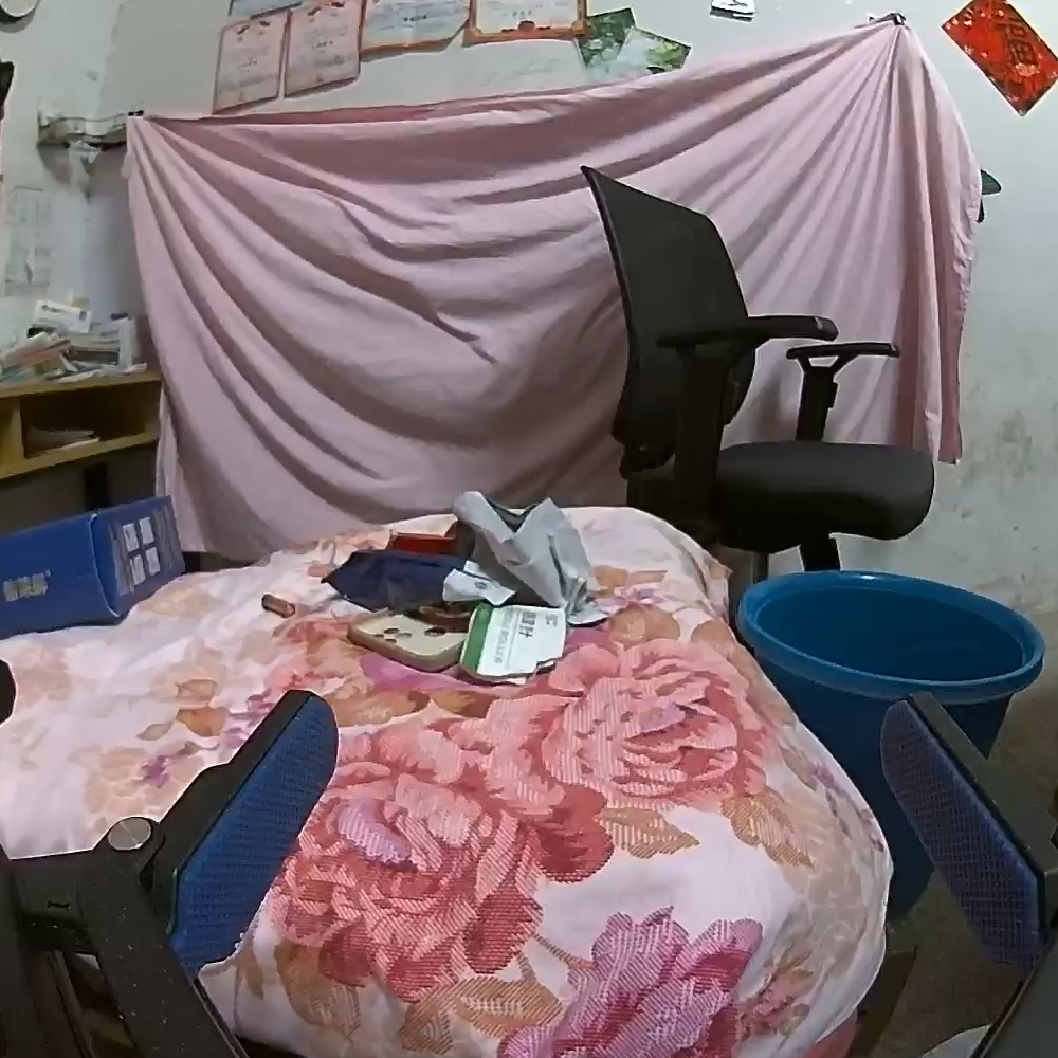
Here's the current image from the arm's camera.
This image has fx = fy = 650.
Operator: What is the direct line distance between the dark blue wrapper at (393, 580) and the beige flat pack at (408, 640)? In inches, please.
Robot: 2.1in
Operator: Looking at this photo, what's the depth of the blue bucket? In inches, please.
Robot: 23.4in
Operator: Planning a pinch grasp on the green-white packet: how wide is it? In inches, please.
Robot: 2.0in
